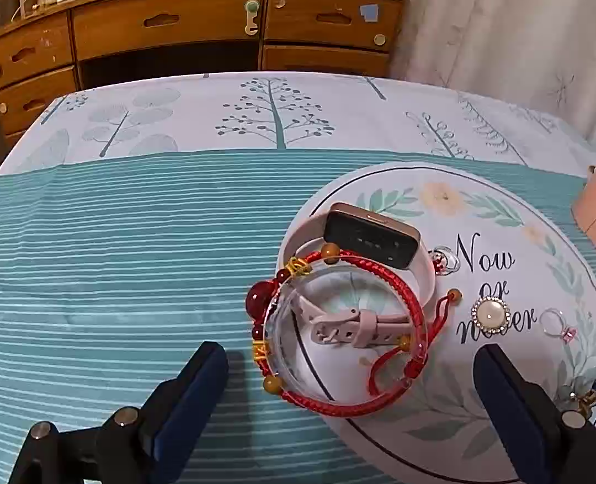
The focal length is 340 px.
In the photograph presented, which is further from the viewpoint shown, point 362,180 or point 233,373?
point 362,180

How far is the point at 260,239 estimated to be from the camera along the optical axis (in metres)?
0.164

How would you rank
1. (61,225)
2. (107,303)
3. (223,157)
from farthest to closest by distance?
(223,157) > (61,225) > (107,303)

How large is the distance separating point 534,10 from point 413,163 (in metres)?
0.494

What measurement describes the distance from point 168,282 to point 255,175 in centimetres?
8.4

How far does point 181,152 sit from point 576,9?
0.585 meters

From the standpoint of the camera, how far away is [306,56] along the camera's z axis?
30.19 inches

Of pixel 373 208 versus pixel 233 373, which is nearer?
pixel 233 373

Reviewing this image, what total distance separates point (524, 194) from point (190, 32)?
0.790 meters

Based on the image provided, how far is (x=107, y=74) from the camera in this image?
29.04 inches

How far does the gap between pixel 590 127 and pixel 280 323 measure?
0.535 meters

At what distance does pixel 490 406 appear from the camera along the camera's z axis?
0.279ft

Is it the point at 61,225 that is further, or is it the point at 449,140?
the point at 449,140

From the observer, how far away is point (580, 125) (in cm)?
35.9

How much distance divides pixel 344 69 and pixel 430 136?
0.665 m

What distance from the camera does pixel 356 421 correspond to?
11.0 cm

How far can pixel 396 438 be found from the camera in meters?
0.105

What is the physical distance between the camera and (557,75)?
0.386 metres

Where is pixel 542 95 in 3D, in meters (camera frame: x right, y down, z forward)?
(0.404, -0.260, 0.430)

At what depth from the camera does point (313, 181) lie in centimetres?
19.7

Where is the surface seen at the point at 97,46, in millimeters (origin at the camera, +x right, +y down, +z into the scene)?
(-523, -486, 639)

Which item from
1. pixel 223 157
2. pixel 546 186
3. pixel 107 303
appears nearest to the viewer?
pixel 107 303

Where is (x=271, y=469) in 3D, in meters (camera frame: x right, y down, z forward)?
(-0.012, 0.077, 0.097)
